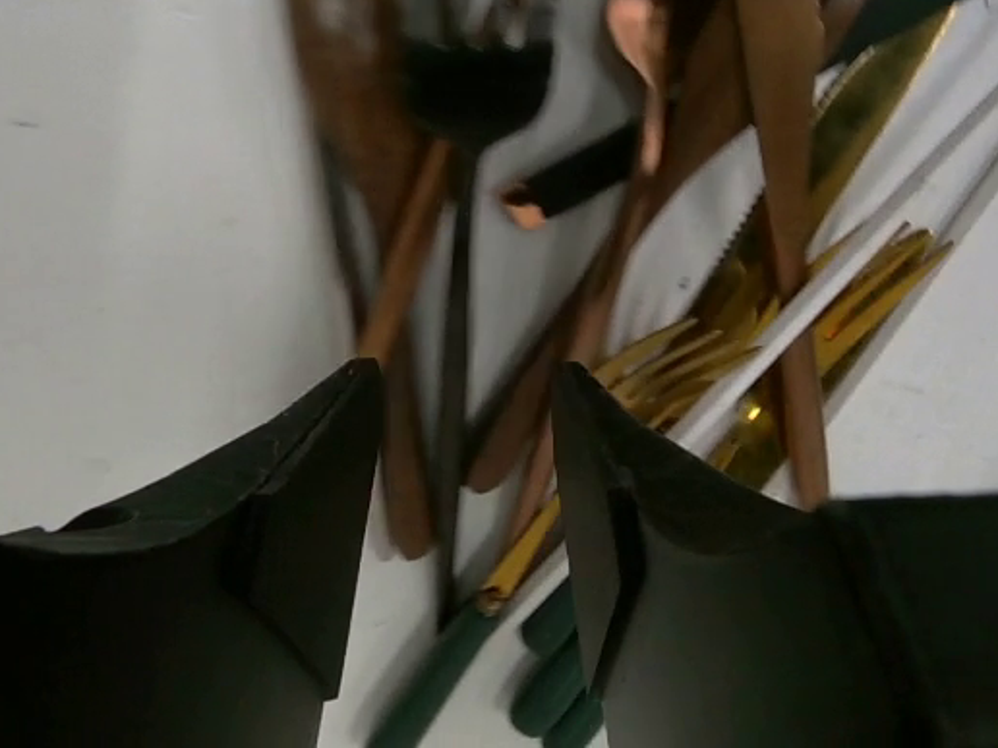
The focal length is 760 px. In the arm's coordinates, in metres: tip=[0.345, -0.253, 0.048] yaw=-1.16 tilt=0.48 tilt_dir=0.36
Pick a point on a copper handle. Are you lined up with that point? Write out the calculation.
Copper handle: at (409, 261)
Going straight down, the gripper lands at: (461, 311)
Gap right in the picture ~ -0.011 m
Gap up in the picture ~ 0.015 m
Picture right, in the arm's axes = (cos(yaw), sin(yaw)) = (cos(-1.16), sin(-1.16)) = (0.399, -0.917)
Picture up, in the arm's axes = (-sin(yaw), cos(yaw)) = (0.917, 0.399)
Move = gap right * picture right + gap up * picture up = -0.011 * (0.399, -0.917) + 0.015 * (0.917, 0.399) = (0.009, 0.016) m
Goal = tip + move = (0.345, -0.253) + (0.009, 0.016) = (0.354, -0.237) m
Length of the move = sqrt(0.009**2 + 0.016**2) = 0.018 m
Lined up (within 0.02 m)? 0.018 < 0.02, so yes
